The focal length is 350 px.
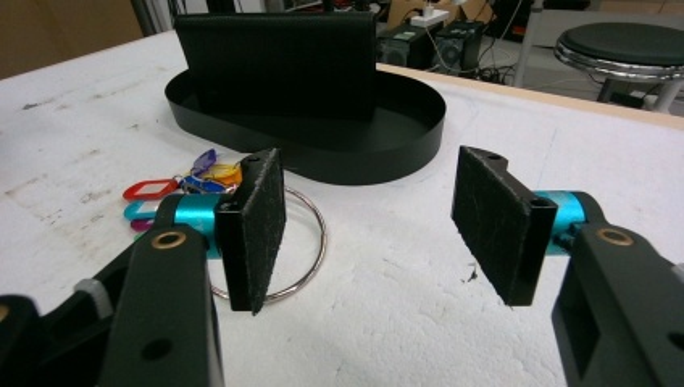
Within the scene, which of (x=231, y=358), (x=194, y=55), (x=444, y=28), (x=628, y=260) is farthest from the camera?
(x=444, y=28)

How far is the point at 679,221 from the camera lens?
22.4 centimetres

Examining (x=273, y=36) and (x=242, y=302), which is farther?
(x=273, y=36)

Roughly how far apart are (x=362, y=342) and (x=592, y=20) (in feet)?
5.68

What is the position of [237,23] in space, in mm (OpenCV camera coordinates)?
(-93, -151, 312)

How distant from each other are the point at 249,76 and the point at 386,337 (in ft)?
0.90

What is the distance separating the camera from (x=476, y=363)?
160mm

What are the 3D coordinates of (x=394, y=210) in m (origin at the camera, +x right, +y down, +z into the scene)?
(0.037, 0.012, 0.244)

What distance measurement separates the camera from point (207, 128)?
12.53 inches

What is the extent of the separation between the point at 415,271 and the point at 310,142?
16.3cm

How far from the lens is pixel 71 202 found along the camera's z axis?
26.9cm

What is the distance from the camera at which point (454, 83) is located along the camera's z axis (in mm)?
424

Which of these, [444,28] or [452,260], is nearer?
[452,260]

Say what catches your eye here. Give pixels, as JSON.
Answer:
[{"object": "tray", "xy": [402, 145]}, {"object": "ring", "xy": [302, 242]}]

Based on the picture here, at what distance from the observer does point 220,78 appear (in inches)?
13.69

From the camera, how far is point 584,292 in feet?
0.21

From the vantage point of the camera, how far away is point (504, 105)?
35.9cm

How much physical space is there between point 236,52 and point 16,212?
0.711ft
